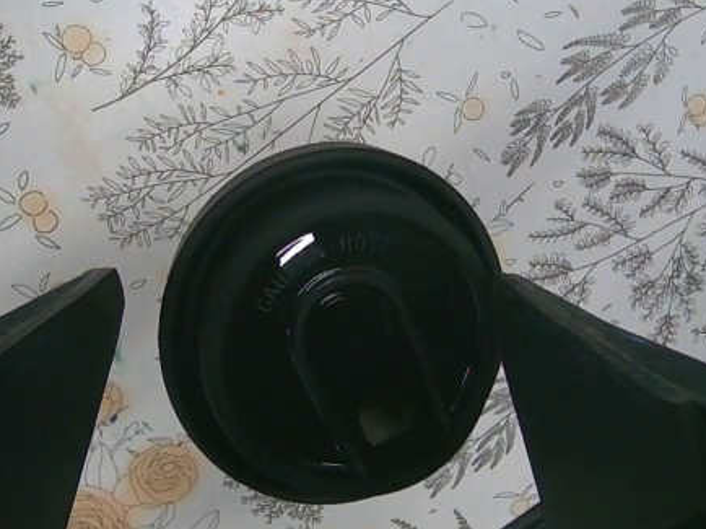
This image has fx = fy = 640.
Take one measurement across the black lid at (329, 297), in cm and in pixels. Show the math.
True span ≈ 8.9 cm
Opposite edges: (329, 144), (329, 502)
Span in pixels = 502 - 144 = 358 px
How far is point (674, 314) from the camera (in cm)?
28.0
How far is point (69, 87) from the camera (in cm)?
22.7
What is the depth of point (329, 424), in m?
0.147
